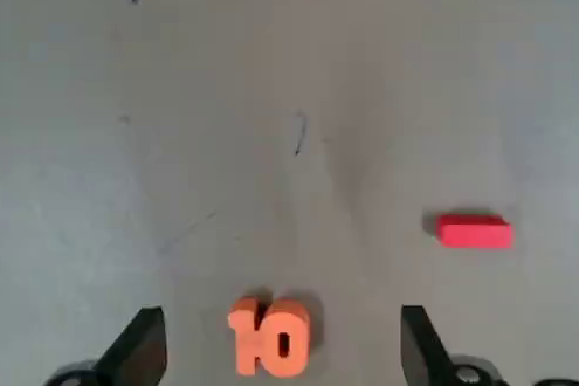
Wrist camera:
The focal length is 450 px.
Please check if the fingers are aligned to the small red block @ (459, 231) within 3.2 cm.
no
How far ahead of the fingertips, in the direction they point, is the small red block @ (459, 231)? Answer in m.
0.055
